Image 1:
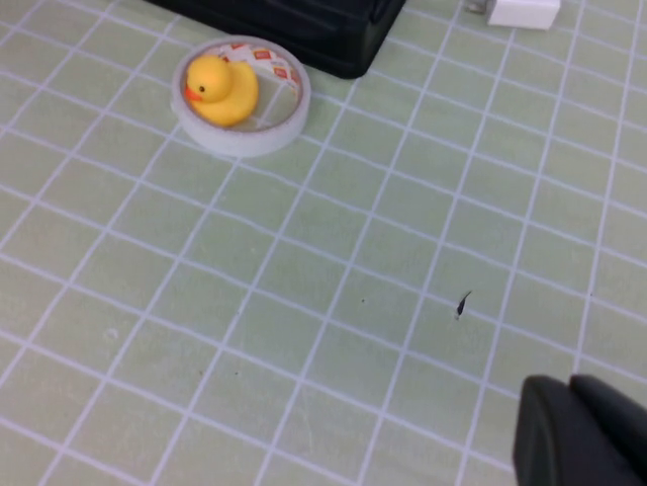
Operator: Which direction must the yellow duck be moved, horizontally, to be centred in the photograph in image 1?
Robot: right
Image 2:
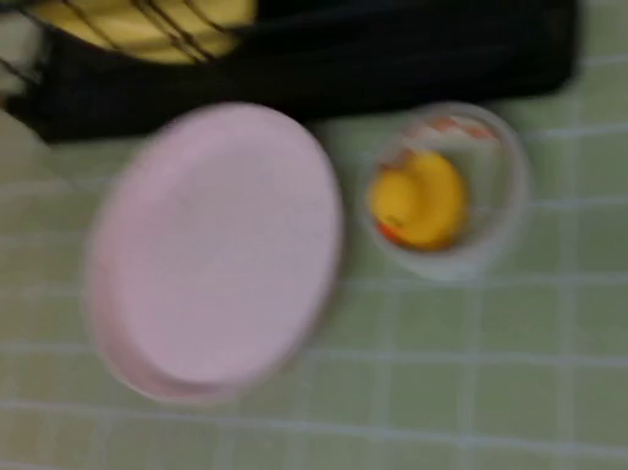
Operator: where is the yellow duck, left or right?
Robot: right
